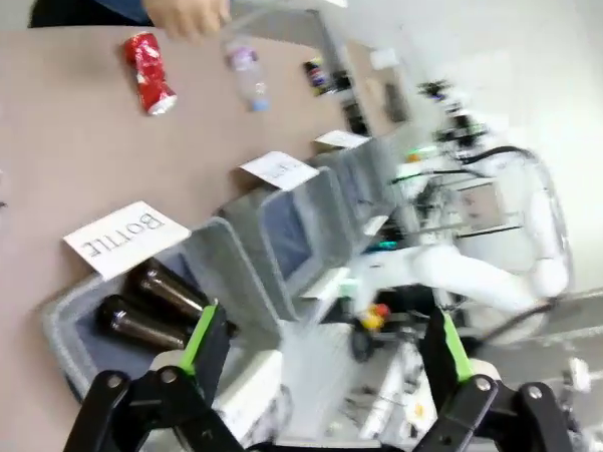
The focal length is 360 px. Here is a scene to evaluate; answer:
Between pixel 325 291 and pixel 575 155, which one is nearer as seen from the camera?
pixel 325 291

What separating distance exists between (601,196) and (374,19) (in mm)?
2476

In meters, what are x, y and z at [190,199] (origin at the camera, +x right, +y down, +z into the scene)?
(-0.188, -0.045, 0.590)

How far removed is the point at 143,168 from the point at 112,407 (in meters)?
0.51

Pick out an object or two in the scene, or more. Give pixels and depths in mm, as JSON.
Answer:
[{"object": "red can", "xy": [147, 73], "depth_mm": 536}]

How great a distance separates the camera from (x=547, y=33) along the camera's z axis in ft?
7.01

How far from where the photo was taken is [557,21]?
6.718ft

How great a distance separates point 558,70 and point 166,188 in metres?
3.05

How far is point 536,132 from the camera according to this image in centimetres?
246.0

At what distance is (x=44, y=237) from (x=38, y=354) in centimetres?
14.3

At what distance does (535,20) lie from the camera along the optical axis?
214.6 cm

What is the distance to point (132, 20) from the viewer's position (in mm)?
594

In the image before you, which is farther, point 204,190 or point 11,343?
point 204,190

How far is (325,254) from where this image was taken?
0.91 m

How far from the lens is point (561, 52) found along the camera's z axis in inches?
83.98

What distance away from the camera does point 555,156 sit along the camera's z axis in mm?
2436

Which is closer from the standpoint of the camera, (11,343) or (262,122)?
(11,343)

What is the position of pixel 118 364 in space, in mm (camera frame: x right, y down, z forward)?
(-237, 176, 403)
